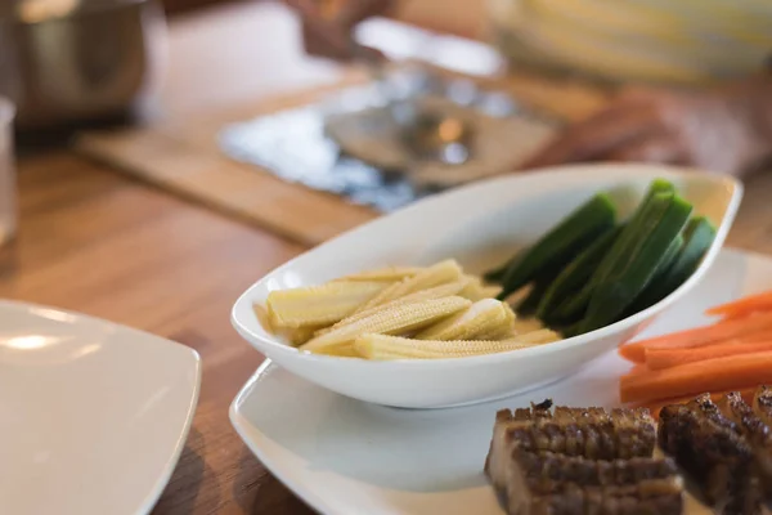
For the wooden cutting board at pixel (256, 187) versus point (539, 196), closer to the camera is point (539, 196).
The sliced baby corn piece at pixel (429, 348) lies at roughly 18.7 inches from the camera.
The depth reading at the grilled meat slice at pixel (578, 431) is 17.6 inches.
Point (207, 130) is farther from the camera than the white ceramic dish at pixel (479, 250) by 9.8 inches.
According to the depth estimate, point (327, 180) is 29.4 inches from the camera.
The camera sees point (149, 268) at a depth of 25.9 inches.
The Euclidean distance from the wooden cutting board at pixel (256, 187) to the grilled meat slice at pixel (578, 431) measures 13.6 inches.
